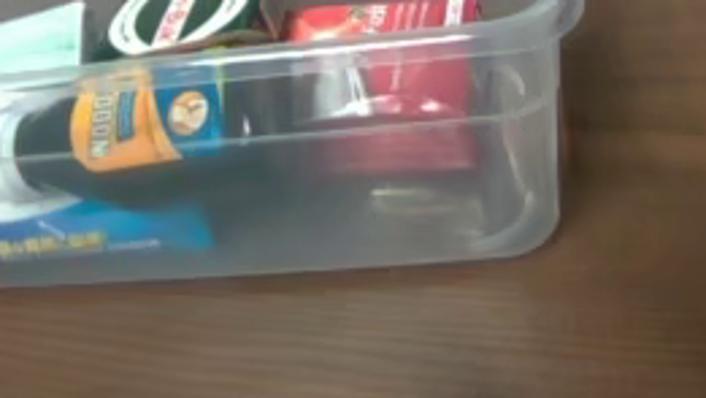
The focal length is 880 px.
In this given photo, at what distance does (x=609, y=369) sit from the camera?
0.249m

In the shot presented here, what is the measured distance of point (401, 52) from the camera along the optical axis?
0.716ft

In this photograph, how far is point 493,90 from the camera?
0.738 feet

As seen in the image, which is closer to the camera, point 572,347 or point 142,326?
point 572,347

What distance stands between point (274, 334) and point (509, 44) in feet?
0.406

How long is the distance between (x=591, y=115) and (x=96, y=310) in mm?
188

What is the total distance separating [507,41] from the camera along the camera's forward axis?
21.2 cm

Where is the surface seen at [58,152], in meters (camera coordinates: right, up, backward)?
(-0.088, 0.014, -0.266)

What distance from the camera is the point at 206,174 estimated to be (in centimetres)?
26.4

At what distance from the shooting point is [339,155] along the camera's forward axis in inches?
9.77

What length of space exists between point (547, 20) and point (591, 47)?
5.81 inches

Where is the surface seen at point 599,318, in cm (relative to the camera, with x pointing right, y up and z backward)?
(7.3, -3.4, -26.1)

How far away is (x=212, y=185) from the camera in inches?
10.50

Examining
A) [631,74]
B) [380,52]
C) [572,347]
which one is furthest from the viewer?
[631,74]

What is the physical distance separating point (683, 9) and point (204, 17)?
7.66 inches

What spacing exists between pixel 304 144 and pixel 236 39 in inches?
2.91

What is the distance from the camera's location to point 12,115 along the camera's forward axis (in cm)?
25.7

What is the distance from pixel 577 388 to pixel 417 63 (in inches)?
3.98

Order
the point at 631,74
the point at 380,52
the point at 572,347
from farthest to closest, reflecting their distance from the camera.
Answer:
the point at 631,74 > the point at 572,347 > the point at 380,52

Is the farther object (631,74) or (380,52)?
(631,74)

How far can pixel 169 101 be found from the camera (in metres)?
0.244

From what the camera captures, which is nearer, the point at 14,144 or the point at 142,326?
the point at 14,144

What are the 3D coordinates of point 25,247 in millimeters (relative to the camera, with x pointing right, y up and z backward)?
(-110, -16, -302)
